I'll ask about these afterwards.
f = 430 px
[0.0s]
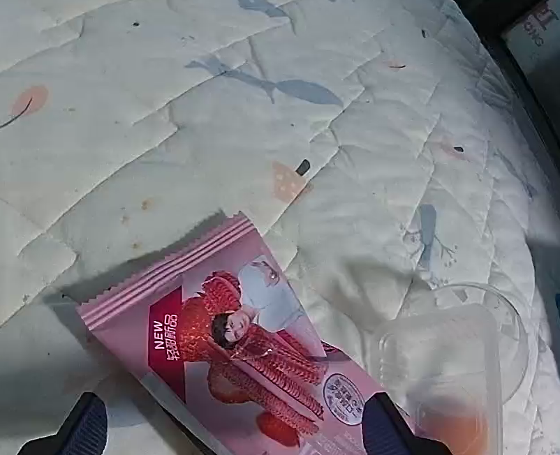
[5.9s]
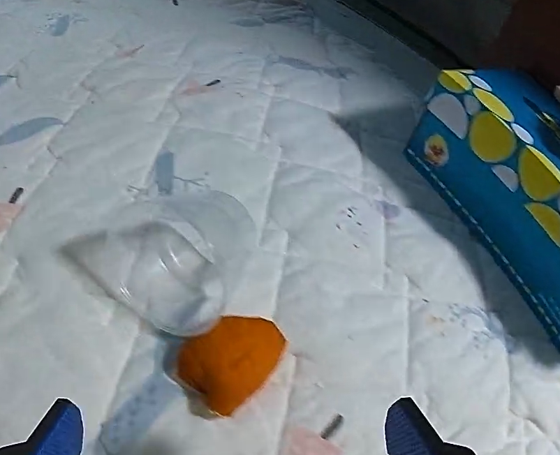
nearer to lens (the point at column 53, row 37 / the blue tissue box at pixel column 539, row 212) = the blue tissue box at pixel column 539, row 212
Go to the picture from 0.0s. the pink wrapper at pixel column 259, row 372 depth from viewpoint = 137 millimetres
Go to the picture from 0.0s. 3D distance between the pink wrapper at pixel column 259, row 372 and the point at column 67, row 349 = 65 millimetres
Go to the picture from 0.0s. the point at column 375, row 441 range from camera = 98 millimetres
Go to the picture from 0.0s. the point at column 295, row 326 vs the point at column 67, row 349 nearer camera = the point at column 67, row 349
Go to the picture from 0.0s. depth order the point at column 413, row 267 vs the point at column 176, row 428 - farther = the point at column 413, row 267
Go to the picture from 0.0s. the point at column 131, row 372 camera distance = 121 millimetres
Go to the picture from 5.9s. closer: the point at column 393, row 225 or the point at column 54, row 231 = the point at column 54, row 231
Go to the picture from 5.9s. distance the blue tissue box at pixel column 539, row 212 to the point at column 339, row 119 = 176 millimetres
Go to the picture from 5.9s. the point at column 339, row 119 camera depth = 350 millimetres
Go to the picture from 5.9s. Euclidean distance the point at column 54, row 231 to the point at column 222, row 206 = 100 millimetres
